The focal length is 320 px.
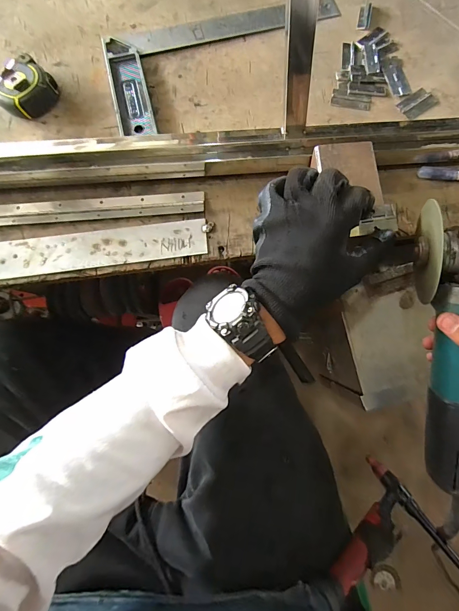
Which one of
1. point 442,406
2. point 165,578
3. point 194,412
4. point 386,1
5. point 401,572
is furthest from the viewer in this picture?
point 401,572

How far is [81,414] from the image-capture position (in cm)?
26.4

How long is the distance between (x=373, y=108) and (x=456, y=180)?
14.6 centimetres

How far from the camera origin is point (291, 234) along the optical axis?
255 mm

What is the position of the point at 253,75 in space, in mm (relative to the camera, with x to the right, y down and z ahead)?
(33, -331, 416)

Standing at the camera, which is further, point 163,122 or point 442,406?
point 163,122

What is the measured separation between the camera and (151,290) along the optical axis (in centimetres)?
55.5

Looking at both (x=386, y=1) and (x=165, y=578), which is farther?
(x=386, y=1)

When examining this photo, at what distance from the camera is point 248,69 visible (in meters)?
0.418

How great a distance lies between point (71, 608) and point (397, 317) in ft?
1.501

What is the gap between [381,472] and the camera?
1.482ft

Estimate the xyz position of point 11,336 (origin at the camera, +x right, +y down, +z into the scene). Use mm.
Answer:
(-265, 30, 451)

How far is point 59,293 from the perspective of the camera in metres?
0.530

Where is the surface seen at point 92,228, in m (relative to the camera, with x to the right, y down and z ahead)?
(-0.162, -0.098, 0.407)

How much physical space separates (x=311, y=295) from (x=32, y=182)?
0.379 metres

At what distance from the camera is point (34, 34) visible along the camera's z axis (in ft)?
1.542

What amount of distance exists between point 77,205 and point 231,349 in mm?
291

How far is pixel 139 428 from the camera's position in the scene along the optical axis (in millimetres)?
247

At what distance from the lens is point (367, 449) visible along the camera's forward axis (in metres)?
1.004

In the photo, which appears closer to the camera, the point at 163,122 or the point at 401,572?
the point at 163,122

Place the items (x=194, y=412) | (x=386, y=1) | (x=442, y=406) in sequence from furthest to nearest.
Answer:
(x=386, y=1) > (x=442, y=406) > (x=194, y=412)

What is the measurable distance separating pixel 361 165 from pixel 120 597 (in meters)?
0.444

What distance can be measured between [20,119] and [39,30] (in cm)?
16.8
